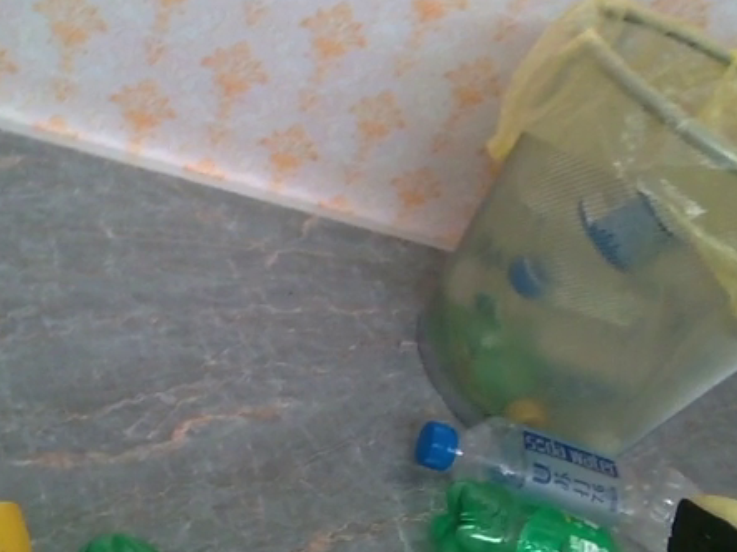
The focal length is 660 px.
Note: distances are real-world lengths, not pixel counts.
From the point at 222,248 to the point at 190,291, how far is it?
64mm

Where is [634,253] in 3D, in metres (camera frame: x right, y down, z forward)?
(0.156, -0.013, 0.393)

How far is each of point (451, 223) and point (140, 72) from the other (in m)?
0.356

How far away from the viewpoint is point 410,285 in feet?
2.073

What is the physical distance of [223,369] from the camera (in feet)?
1.536

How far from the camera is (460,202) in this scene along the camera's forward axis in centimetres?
71.7

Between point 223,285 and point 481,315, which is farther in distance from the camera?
point 223,285

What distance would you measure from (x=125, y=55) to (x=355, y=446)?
39.2cm

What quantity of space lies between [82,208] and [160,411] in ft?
0.672

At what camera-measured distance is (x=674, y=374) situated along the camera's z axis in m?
0.451

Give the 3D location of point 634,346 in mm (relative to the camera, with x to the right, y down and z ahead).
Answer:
(173, 46, 432)

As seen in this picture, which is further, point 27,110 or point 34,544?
point 27,110

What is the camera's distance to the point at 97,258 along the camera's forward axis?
1.624 ft

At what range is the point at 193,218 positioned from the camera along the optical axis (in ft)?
1.881

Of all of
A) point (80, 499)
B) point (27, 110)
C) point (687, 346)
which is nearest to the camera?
point (80, 499)

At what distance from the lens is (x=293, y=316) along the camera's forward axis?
1.762 ft

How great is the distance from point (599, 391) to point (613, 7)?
279mm

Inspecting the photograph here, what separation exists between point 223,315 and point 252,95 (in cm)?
22.4

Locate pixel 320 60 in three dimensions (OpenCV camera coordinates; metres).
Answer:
(-0.044, -0.195, 0.596)

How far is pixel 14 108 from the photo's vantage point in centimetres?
58.6

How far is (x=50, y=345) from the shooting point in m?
0.423

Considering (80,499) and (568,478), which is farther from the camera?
(568,478)

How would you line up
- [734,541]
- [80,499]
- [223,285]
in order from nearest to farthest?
[734,541]
[80,499]
[223,285]
